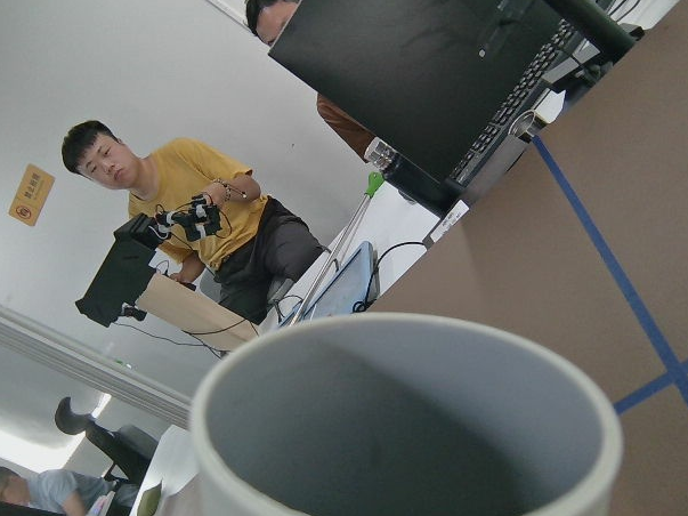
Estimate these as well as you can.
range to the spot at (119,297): 170 centimetres.
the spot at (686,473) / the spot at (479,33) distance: 61 centimetres.
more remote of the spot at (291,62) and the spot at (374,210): The spot at (374,210).
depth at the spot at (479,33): 74 centimetres.
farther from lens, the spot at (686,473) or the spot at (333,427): The spot at (686,473).
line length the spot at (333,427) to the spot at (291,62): 64 centimetres.
